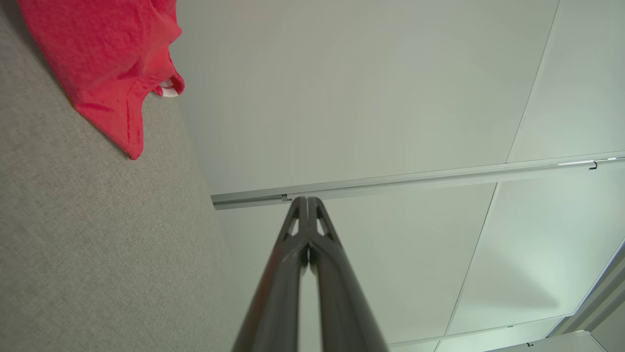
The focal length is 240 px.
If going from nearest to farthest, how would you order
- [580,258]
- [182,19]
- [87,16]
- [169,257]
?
1. [87,16]
2. [169,257]
3. [182,19]
4. [580,258]

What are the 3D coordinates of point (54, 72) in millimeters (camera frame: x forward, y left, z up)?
(152, 177, 79)

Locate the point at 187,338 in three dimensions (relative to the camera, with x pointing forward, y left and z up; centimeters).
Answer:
(28.6, 15.3, -18.5)

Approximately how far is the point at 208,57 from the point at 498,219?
120.3cm

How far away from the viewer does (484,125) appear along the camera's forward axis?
747 mm

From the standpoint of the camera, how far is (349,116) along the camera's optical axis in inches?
27.02

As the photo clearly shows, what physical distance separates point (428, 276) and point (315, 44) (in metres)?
1.081

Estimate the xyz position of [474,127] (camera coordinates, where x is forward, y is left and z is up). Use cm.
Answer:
(74.7, -51.2, 19.0)

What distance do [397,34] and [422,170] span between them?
1.393 feet

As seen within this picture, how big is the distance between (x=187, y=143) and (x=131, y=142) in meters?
0.167

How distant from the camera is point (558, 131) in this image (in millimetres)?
788

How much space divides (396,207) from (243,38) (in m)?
0.714

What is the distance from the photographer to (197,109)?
24.78 inches

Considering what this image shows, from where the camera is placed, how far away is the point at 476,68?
2.140 feet

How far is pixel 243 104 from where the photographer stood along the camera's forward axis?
0.637m

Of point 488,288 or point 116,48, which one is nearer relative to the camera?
point 116,48

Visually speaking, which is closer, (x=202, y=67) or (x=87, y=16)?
(x=87, y=16)

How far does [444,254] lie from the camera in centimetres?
104.4

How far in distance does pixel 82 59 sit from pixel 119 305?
18.9 centimetres

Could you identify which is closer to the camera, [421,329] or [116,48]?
[116,48]

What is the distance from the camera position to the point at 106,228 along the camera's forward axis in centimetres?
18.8

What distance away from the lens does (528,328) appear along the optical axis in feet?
4.800

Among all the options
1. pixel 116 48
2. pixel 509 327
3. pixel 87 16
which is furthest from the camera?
pixel 509 327
